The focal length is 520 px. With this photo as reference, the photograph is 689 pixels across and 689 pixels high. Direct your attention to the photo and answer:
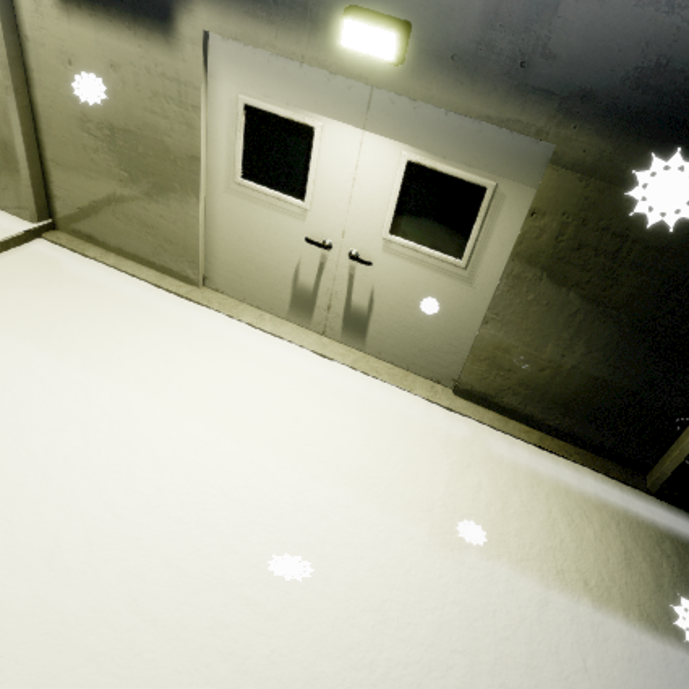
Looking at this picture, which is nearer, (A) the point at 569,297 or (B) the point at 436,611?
(B) the point at 436,611

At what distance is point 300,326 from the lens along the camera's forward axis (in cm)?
568

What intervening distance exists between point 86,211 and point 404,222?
3661mm

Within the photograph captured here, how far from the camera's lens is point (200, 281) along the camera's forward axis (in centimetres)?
586

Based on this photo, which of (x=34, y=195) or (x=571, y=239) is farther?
(x=34, y=195)

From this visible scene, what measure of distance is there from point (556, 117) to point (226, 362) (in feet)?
11.4

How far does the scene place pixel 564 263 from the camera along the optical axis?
4125 millimetres

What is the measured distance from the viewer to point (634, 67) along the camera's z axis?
3338 millimetres

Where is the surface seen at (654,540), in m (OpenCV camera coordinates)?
(2.64, 1.67, 4.20)

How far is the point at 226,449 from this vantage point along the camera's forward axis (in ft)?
13.8

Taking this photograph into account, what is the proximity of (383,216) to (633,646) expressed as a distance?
12.6 ft

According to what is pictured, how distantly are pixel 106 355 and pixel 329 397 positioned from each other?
2051mm

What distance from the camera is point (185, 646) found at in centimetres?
301

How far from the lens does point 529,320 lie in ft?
14.7

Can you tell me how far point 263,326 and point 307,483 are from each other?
2045mm

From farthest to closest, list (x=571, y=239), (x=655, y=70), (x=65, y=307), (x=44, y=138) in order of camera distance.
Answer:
1. (x=44, y=138)
2. (x=65, y=307)
3. (x=571, y=239)
4. (x=655, y=70)

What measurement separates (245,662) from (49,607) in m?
1.18

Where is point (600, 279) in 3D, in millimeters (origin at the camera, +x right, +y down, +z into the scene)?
(2076, -519, 4072)

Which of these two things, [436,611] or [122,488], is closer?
[436,611]

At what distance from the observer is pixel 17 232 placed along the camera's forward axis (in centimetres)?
590

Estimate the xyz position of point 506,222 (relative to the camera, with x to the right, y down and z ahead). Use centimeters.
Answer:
(135, -100, 424)

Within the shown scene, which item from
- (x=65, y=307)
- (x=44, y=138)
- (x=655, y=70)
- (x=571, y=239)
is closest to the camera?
(x=655, y=70)

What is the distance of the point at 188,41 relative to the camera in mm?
4520
